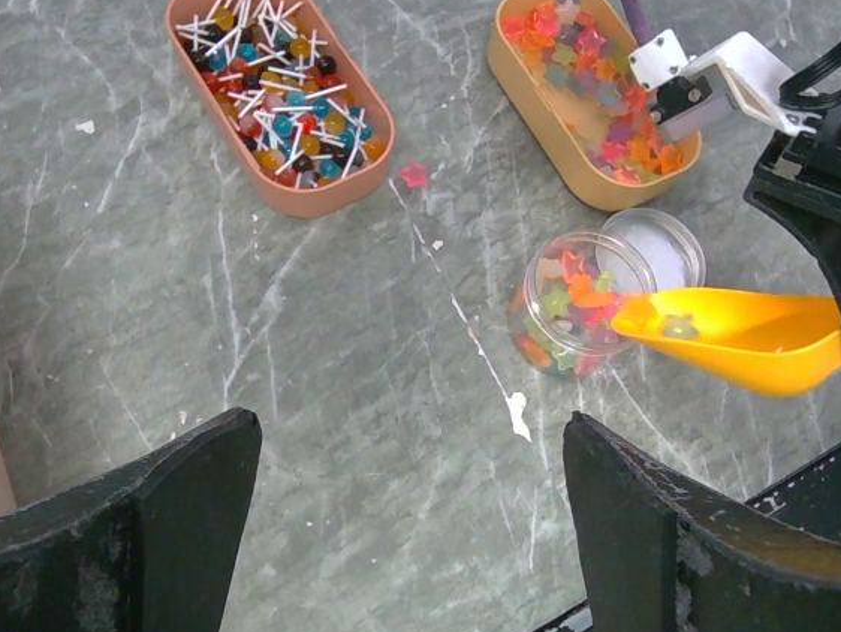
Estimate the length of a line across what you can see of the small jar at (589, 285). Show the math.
True size ≈ 10.6 cm
Edges: (548, 372), (613, 237)
Apparent size = √((613 − 548)² + (372 − 237)²) = 150 px
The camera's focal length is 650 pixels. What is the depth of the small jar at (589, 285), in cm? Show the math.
Depth = focal length × true size ÷ apparent size = 650 × 10.6 ÷ 150 = 45.9 cm
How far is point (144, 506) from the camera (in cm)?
9.1
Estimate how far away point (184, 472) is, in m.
0.11
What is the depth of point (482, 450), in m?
0.42
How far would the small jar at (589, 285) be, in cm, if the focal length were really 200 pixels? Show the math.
Depth = focal length × true size ÷ apparent size = 200 × 10.6 ÷ 150 = 14.1 cm
